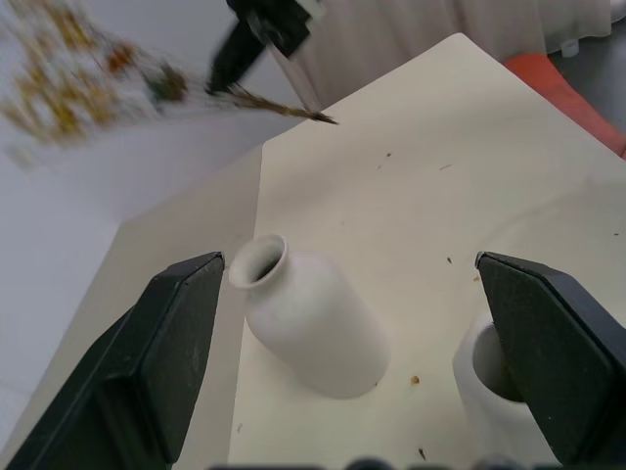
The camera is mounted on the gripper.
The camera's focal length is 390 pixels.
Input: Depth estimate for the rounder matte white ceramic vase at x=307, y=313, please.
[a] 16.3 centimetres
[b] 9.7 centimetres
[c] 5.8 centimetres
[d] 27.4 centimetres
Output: d
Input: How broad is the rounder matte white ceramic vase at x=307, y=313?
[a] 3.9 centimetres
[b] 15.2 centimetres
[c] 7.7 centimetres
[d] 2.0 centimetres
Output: c
